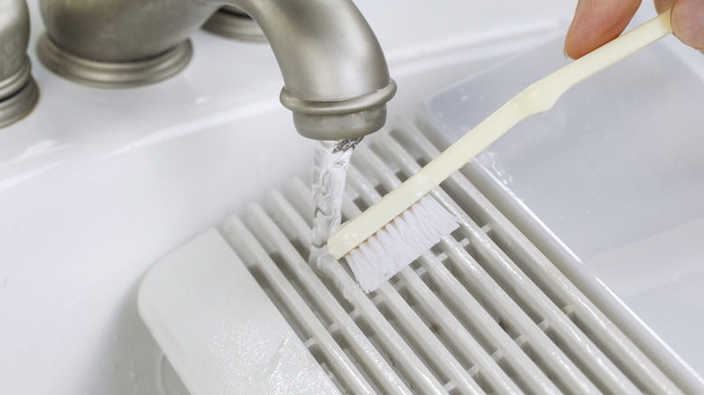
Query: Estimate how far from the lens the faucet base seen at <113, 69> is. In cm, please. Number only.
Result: 40.7
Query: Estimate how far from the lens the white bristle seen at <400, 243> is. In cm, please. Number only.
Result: 36.8
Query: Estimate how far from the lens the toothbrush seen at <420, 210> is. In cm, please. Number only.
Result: 37.1
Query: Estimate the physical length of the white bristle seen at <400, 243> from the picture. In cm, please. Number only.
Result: 3.6
